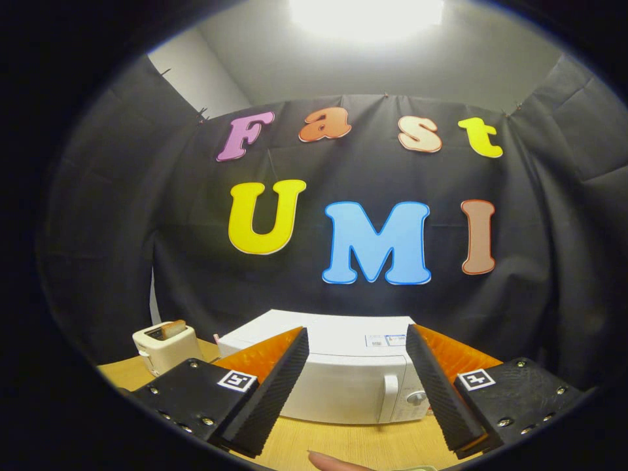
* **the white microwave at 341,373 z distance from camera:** 0.277 m
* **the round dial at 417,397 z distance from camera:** 0.223 m
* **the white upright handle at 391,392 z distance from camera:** 0.228 m
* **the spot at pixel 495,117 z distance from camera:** 0.654 m
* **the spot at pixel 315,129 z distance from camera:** 0.811 m
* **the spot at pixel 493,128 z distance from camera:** 0.637 m
